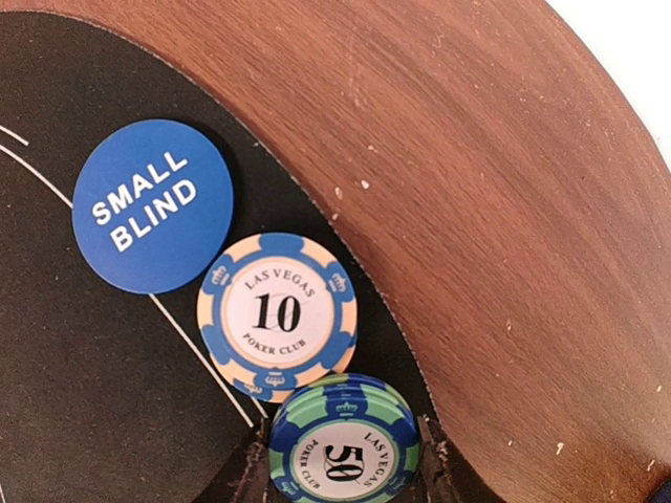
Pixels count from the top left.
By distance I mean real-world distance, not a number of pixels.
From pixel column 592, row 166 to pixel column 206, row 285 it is 15 cm.
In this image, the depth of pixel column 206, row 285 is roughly 8 cm.
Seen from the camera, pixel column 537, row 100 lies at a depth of 12 cm.
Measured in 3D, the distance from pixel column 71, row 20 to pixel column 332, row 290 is 13 cm.
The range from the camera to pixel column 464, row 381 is 11 cm.
